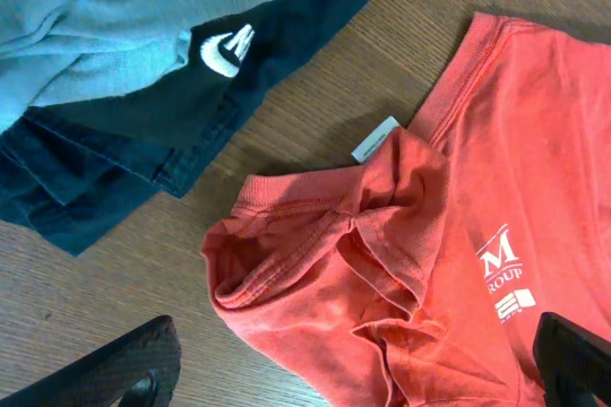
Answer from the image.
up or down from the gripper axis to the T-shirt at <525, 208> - down
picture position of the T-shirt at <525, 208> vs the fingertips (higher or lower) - higher
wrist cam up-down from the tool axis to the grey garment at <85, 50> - 65 mm up
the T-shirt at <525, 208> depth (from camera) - 253 mm
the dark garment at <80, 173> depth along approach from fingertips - 74 mm
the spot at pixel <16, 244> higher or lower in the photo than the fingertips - higher
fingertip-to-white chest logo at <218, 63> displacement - 55 mm to the left, 58 mm up, 85 mm forward
